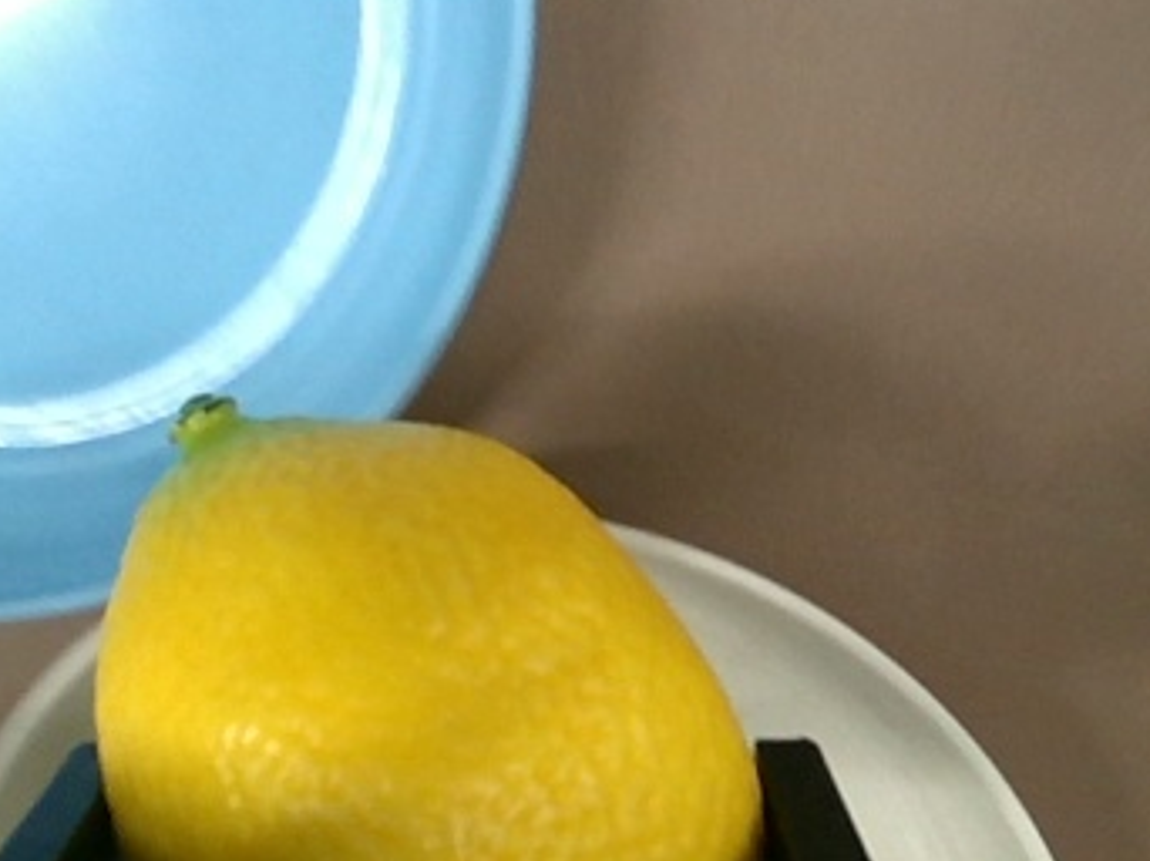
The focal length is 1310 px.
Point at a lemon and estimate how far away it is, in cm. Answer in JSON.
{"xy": [428, 755], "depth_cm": 10.9}
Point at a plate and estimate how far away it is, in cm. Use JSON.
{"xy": [936, 805], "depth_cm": 18.5}
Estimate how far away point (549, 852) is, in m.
0.11
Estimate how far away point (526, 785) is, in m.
0.11
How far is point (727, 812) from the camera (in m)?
0.12
